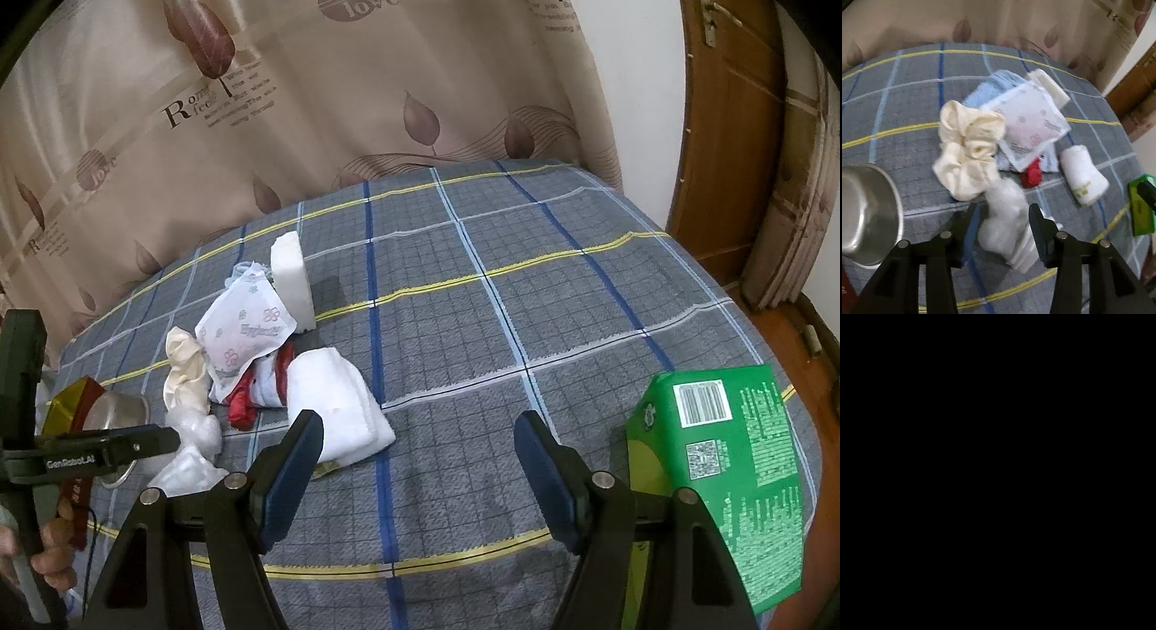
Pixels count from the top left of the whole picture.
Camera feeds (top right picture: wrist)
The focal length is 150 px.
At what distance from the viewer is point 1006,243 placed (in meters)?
0.113

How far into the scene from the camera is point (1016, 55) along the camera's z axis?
33.4cm

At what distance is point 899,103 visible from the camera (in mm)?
181

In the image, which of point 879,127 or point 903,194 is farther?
point 879,127

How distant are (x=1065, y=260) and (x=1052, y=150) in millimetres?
147

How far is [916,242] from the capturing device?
11.3 centimetres

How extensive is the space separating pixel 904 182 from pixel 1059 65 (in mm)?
541

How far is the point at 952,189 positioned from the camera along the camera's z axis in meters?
0.139

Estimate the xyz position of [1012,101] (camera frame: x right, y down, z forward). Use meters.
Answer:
(0.015, -0.062, 0.158)

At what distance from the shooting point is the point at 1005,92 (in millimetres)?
159

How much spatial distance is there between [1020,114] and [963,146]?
0.232ft

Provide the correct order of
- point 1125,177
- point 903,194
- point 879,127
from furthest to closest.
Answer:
1. point 1125,177
2. point 879,127
3. point 903,194

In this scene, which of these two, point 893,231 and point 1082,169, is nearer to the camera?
point 893,231

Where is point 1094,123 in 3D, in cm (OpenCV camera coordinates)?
(23.5, -8.6, 30.4)

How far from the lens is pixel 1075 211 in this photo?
17.6 centimetres

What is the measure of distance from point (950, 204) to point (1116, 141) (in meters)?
0.411

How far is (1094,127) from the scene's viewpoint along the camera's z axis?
0.967 feet
